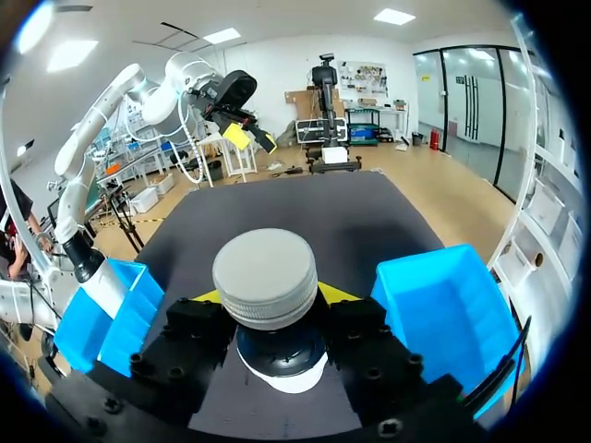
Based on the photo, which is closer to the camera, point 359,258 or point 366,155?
point 359,258

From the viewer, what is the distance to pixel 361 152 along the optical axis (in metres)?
3.065

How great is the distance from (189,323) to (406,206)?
488 mm

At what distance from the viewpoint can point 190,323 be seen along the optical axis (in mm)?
65

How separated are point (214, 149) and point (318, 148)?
1.963 meters

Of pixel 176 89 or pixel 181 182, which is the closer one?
pixel 176 89

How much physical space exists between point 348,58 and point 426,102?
2023 millimetres

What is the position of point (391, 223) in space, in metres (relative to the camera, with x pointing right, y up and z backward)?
(0.225, -0.017, -0.370)

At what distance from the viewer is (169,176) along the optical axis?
281.5 centimetres

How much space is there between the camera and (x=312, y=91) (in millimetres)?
3202

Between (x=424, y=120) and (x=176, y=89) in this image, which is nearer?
(x=176, y=89)

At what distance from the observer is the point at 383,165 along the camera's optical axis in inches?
99.42

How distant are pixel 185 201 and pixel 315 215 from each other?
428mm

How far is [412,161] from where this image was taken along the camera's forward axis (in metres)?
2.548

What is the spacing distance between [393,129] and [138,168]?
6059 millimetres

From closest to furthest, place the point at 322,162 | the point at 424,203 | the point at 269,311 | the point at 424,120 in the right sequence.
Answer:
the point at 269,311 < the point at 424,203 < the point at 322,162 < the point at 424,120

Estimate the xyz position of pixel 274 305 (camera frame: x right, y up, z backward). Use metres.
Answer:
(-0.003, -0.030, -0.060)

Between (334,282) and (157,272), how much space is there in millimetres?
343

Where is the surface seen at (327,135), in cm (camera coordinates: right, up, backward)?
(54.1, 102.8, -229.6)

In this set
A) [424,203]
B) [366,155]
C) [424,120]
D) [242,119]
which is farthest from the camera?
[424,120]

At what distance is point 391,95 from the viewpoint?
3330 mm

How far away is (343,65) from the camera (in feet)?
10.097

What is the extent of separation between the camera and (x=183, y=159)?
253.4 centimetres
